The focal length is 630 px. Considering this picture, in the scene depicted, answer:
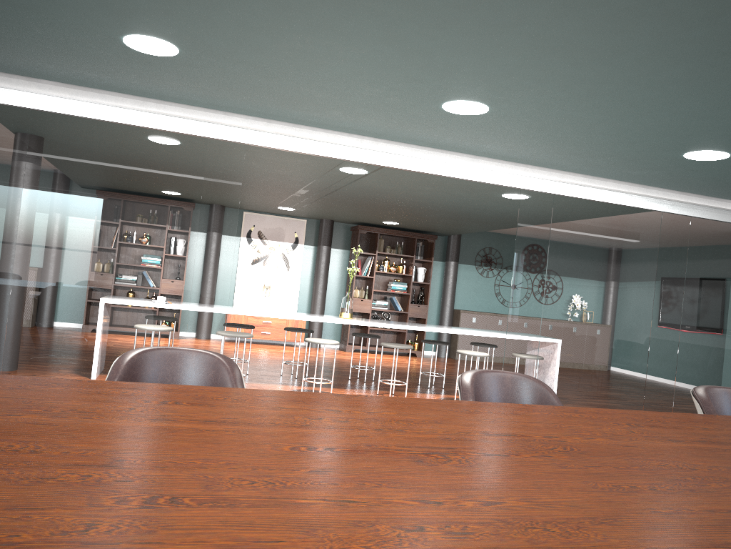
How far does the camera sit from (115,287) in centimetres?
391

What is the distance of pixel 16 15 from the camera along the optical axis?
271 cm

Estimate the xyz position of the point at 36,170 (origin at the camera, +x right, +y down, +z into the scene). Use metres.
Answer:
(-1.96, -0.62, 3.78)

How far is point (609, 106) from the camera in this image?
309 cm

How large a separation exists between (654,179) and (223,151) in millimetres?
3073

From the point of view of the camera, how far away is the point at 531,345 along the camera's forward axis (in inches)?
186

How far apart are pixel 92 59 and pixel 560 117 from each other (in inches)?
95.8

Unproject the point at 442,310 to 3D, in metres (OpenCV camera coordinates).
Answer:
(1.30, 0.61, 10.63)

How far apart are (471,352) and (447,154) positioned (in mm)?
2372

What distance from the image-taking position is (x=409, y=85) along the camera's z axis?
10.1 feet

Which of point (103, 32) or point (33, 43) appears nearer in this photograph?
point (103, 32)

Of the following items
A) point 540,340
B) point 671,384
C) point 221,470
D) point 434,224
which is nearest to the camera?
point 221,470

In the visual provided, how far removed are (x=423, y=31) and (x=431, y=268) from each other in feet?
25.9

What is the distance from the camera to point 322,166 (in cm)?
547

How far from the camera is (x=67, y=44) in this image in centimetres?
302

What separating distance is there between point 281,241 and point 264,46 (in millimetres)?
7319

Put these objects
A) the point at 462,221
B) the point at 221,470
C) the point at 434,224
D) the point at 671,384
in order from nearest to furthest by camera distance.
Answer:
the point at 221,470, the point at 671,384, the point at 462,221, the point at 434,224

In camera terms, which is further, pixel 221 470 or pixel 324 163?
pixel 324 163

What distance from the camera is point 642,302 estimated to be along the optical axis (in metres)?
4.99

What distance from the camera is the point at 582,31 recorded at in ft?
7.51

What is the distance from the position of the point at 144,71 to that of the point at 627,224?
3653mm

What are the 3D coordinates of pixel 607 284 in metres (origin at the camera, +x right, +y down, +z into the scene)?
(1.87, 0.08, 4.90)
